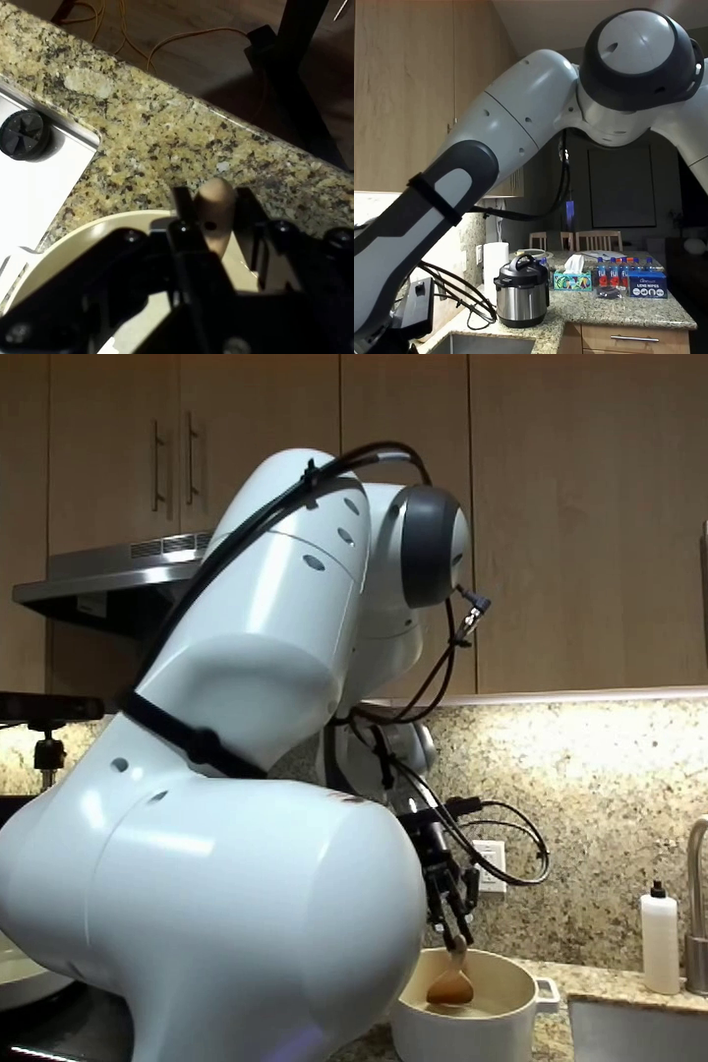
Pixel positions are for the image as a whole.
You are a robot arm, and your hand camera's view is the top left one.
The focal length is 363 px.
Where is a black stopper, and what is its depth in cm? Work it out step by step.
Location: (22, 135)
Edges: (3, 123), (47, 147)
Apparent size = sqrt((47 - 3)^2 + (147 - 123)^2) = 50 px
Physical size: about 8.5 cm
Depth = focal length * physical size / apparent size = 363 * 8.5 / 50 = 61.7 cm
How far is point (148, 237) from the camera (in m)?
0.128
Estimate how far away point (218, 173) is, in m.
0.385
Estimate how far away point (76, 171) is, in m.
0.584
